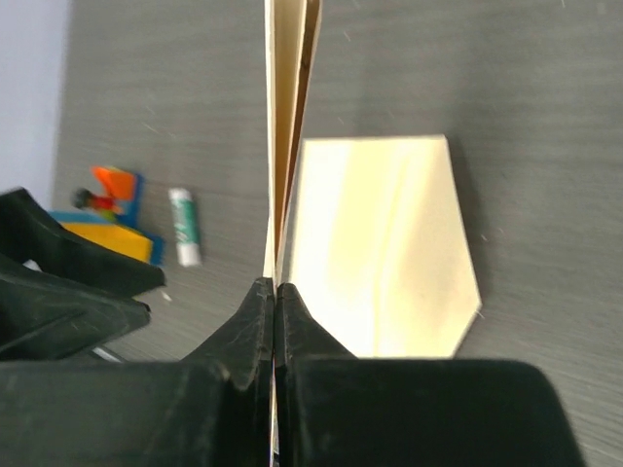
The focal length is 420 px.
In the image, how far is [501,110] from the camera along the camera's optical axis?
0.287 m

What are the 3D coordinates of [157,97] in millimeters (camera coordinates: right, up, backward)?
(-185, 163, -494)

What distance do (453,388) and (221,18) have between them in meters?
0.479

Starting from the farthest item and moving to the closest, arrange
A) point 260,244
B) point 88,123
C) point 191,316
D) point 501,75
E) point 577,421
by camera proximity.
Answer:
point 88,123
point 191,316
point 260,244
point 501,75
point 577,421

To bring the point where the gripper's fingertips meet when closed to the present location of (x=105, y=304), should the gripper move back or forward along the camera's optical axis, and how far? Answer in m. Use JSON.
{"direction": "forward", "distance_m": 0.078}

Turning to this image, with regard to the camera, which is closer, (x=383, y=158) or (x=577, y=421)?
(x=577, y=421)

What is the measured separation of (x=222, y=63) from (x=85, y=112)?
0.282 meters

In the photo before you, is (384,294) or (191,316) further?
(191,316)

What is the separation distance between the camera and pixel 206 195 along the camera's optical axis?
443mm

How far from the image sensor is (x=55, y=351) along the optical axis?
8.92 inches

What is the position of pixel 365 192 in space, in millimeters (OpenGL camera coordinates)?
(43, 33, -340)

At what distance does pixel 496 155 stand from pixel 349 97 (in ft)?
0.414

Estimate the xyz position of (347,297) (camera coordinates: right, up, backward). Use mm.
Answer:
(29, -52, -347)

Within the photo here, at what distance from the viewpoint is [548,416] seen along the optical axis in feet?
0.107

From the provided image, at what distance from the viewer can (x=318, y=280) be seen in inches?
14.27

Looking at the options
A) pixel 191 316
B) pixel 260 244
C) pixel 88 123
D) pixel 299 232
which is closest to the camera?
pixel 299 232

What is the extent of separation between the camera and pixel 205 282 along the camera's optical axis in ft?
1.442

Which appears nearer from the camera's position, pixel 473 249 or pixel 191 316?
pixel 473 249

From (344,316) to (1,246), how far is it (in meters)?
0.248

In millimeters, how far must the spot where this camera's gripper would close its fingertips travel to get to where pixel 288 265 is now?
232

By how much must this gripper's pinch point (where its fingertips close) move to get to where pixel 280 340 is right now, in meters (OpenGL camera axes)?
(0.006, -0.003, 0.058)

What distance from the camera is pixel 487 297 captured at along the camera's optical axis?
288 millimetres

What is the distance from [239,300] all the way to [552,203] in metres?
0.276

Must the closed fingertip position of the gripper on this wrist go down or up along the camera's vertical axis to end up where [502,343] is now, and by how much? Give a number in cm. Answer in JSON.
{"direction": "down", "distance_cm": 5.3}

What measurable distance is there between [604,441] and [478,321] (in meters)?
0.092

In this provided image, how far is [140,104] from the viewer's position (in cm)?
51.3

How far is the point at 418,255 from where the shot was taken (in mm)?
315
